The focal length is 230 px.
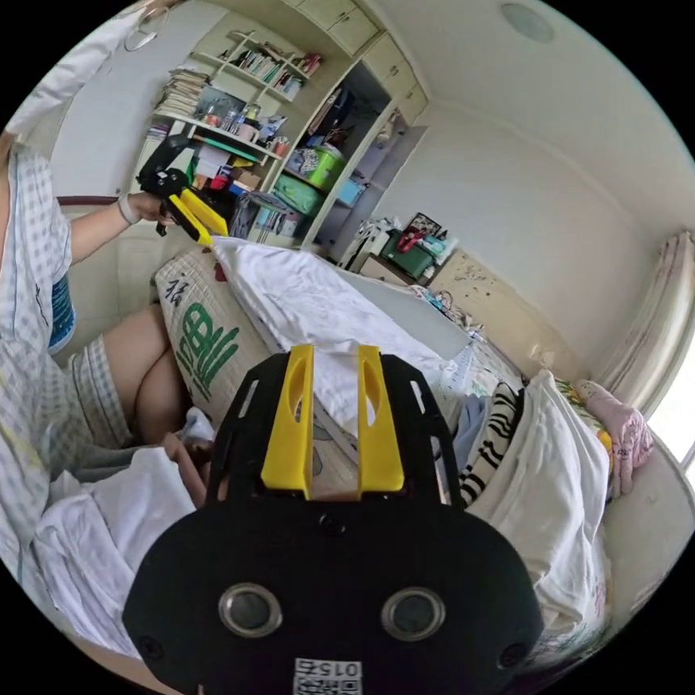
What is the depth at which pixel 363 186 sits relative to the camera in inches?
106.70

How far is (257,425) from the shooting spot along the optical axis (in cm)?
7.3

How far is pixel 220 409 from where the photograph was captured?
37.4 cm

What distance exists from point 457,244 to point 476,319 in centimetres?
90.6

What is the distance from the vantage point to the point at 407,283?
2198 millimetres

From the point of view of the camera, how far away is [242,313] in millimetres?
382

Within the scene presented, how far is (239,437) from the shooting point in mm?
69

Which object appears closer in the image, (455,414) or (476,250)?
(455,414)

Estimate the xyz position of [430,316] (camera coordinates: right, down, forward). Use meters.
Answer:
(0.493, -0.183, 1.292)

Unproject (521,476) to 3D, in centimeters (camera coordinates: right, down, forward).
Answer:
(23.2, 16.6, 21.8)

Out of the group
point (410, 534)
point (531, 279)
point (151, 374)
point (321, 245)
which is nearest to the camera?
point (410, 534)

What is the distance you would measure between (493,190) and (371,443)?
10.565 ft

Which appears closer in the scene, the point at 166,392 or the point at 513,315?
the point at 166,392

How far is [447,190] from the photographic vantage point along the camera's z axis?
7.399 feet

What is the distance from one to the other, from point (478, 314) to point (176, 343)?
2741 mm

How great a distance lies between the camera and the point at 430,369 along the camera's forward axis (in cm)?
55.0

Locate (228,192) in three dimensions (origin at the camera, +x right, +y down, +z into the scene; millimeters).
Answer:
(-1167, -1555, 1761)

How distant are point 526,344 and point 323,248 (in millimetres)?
2930

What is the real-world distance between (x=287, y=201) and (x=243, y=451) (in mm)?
2753

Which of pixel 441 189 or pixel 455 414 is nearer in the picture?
pixel 455 414

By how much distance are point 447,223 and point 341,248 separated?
4.679ft

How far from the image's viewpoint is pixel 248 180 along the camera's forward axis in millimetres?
1734

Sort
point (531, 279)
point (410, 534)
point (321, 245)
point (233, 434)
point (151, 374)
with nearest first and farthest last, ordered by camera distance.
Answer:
point (410, 534) → point (233, 434) → point (151, 374) → point (531, 279) → point (321, 245)
